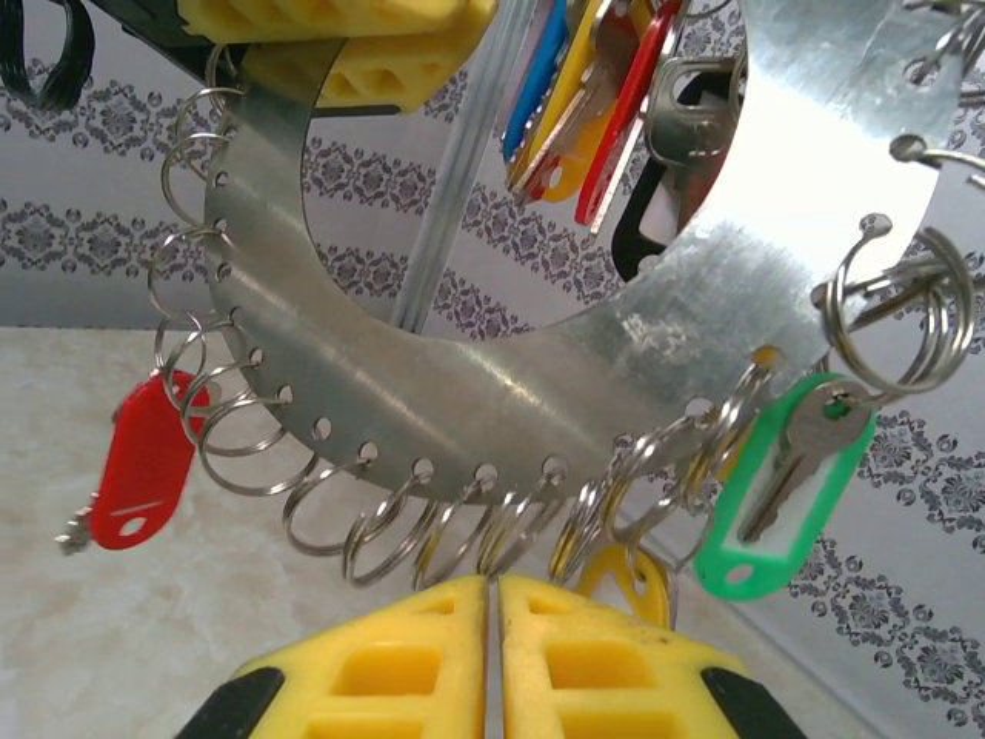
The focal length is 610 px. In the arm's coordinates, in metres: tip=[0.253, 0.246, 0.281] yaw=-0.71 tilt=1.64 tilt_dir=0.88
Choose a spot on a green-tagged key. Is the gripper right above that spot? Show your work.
Green-tagged key: pixel (777, 485)
Spot straight below the gripper: below the picture
Gap right in the picture ≈ 0.038 m
Gap up in the picture ≈ 0.010 m
Picture right, in the arm's axes = (cos(yaw), sin(yaw)) = (cos(-0.71), sin(-0.71)) = (0.758, -0.652)
Picture up, in the arm's axes = (-sin(yaw), cos(yaw)) = (0.652, 0.758)
Move = gap right × picture right + gap up × picture up = 0.038 × (0.758, -0.652) + 0.010 × (0.652, 0.758) = (0.035, -0.017) m
Target = tip + move = (0.253, 0.246) + (0.035, -0.017) = (0.288, 0.229) m
Length of the move = √(0.035² + (-0.017)²) = 0.039 m
Lined up (within 0.02 m)? 0.039 ≥ 0.02, so no
